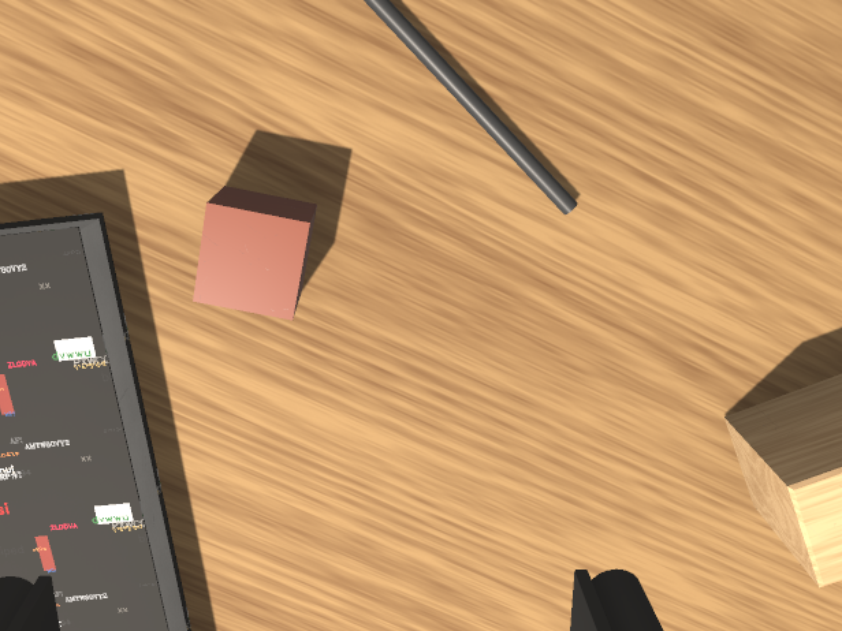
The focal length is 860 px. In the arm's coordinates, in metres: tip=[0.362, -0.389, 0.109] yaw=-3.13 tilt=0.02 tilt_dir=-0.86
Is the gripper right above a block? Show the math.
Block: pixel (254, 251)
Going straight down, the gripper lands at: (351, 298)
Error right in the picture ≈ -0.029 m
Error up in the picture ≈ 0.025 m
Picture right, in the arm's axes = (cos(yaw), sin(yaw)) = (cos(-3.13), sin(-3.13)) = (-1.000, -0.012)
Picture up, in the arm's axes = (-sin(yaw), cos(yaw)) = (0.012, -1.000)
Move = error right × picture right + error up × picture up = -0.029 × (-1.000, -0.012) + 0.025 × (0.012, -1.000) = (0.029, -0.025) m
Goal = tip + move = (0.362, -0.389) + (0.029, -0.025) = (0.391, -0.414) m
Length of the move = √(0.029² + (-0.025)²) = 0.038 m
Lined up (within 0.02 m)? 0.038 ≥ 0.02, so no
